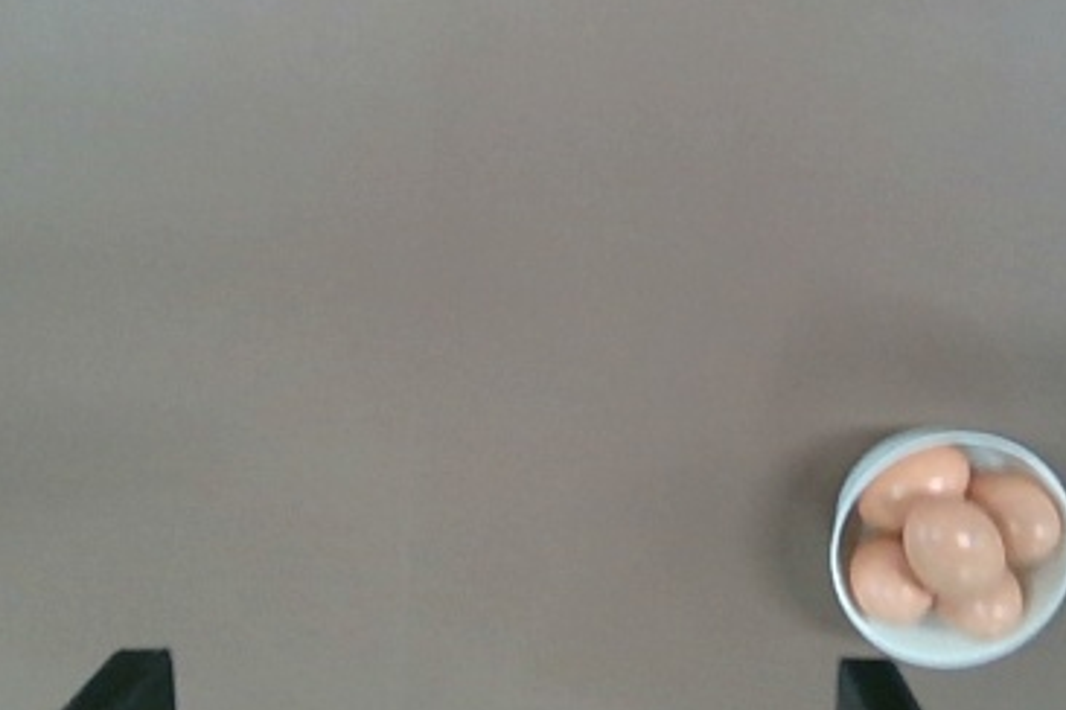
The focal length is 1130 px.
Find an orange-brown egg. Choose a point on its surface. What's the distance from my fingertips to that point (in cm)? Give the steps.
Where the fingertips would meet: pixel (515, 682), depth ~ 16.4 cm
Orange-brown egg: pixel (953, 545), depth ~ 52.4 cm
Forward = object depth - fingertip depth = 52.4 - 16.4 = 36.0 cm
Right of the fingertips ~ 18.0 cm
Down from the fingertips ~ 6.8 cm
Total distance = sqrt(forward**2 + right**2 + down**2) = sqrt(36.0**2 + 18.0**2 + 6.8**2) = 40.8 cm
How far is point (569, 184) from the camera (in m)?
0.558
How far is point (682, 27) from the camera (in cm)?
54.3
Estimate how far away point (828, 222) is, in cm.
55.9
